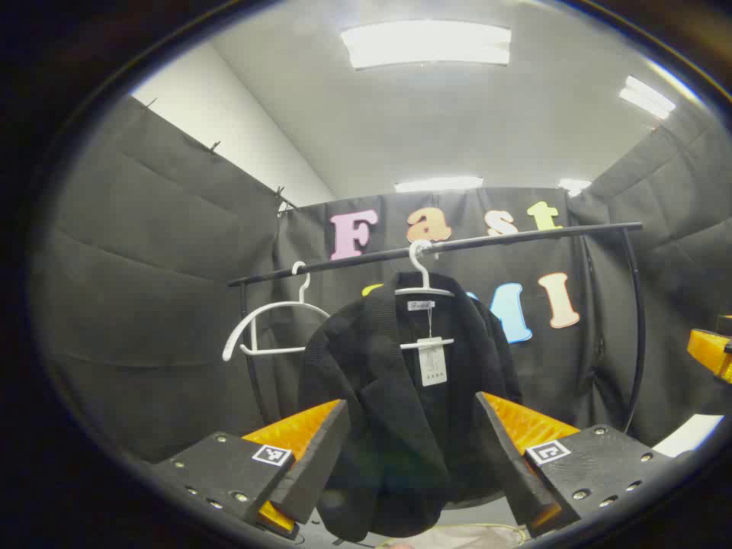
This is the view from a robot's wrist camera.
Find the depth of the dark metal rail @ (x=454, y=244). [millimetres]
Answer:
427 millimetres
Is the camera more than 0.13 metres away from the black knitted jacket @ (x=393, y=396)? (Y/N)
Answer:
Y
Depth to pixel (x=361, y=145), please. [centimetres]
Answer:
235.9 centimetres
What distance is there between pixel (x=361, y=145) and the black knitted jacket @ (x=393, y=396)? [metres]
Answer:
2.746 metres
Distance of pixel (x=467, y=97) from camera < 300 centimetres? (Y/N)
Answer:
Y
